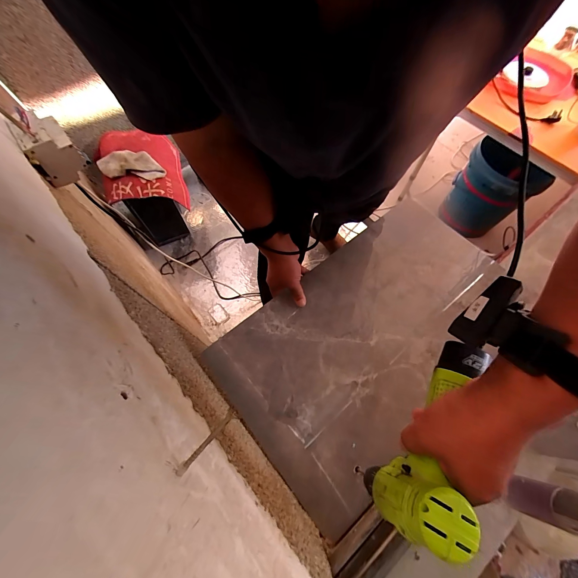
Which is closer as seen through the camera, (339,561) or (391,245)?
(339,561)

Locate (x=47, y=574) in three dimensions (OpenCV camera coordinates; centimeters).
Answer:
(-7.1, 8.4, 8.1)

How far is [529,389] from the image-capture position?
0.195 metres

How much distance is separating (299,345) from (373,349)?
0.453ft

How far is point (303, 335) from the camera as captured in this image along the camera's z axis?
0.525 m

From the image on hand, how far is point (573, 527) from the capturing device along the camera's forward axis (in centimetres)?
29.4

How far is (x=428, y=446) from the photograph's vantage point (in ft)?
0.800

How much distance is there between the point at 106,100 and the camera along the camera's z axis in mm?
1075

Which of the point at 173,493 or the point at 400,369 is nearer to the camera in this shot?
the point at 173,493

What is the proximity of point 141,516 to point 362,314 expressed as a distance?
0.468 meters

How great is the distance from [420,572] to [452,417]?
33.8 cm

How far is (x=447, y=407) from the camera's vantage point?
0.783 feet

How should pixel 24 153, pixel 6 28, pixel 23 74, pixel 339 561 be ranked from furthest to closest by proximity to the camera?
pixel 23 74 > pixel 6 28 > pixel 24 153 > pixel 339 561

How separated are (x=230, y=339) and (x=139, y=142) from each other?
0.947 m

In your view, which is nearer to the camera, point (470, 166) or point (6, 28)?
point (6, 28)

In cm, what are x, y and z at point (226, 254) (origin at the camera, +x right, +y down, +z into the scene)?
(-29.9, -16.6, 131.3)

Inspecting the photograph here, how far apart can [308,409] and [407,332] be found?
236 mm

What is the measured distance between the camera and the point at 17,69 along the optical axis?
787mm

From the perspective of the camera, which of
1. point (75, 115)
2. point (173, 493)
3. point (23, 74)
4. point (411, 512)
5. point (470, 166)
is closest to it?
point (173, 493)

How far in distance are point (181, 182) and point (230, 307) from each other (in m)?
0.552

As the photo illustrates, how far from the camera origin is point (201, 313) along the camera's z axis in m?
1.202

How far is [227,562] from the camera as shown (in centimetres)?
15.5

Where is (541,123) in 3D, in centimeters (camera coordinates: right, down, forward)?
(83.1, -54.6, 90.0)
